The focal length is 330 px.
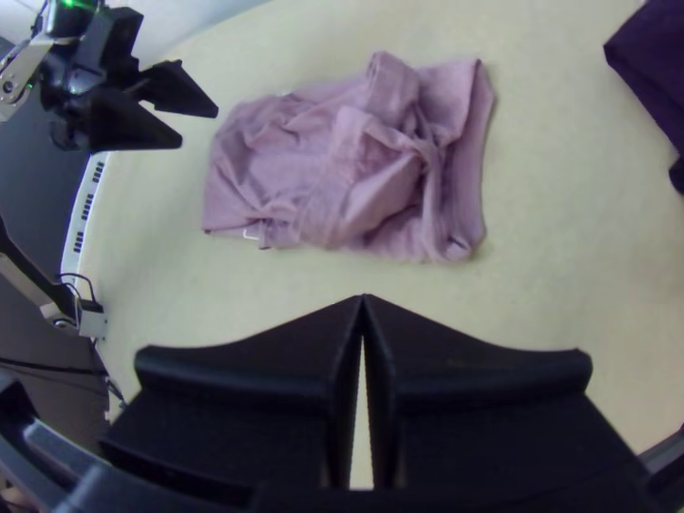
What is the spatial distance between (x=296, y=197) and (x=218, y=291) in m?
0.14

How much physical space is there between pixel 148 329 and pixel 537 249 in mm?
491

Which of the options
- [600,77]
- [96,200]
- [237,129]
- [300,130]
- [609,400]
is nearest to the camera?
[609,400]

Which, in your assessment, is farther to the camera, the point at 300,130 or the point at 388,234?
the point at 300,130

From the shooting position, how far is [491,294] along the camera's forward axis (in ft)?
0.66

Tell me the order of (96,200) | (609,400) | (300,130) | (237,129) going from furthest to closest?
(96,200) → (237,129) → (300,130) → (609,400)

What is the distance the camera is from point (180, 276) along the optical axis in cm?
38.6

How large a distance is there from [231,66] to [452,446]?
0.55 m

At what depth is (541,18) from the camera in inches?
7.84

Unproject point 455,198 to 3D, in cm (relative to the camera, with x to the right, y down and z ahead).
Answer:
(8.2, -4.1, 22.4)

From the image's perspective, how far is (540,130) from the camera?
19.6 cm

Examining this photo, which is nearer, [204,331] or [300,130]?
[300,130]

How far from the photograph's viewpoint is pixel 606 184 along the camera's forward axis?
16.6cm

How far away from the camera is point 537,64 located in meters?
0.20

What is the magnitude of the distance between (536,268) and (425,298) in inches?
3.18

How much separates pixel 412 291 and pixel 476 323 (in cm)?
5.2

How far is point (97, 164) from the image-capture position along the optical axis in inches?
37.34

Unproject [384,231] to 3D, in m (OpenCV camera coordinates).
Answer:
(0.031, -0.019, 0.240)

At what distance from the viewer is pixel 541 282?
185mm

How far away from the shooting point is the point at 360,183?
217mm

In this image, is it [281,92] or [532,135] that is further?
[281,92]

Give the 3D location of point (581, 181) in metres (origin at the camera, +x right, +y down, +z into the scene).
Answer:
(0.165, -0.047, 0.177)

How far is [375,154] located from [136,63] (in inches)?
9.36
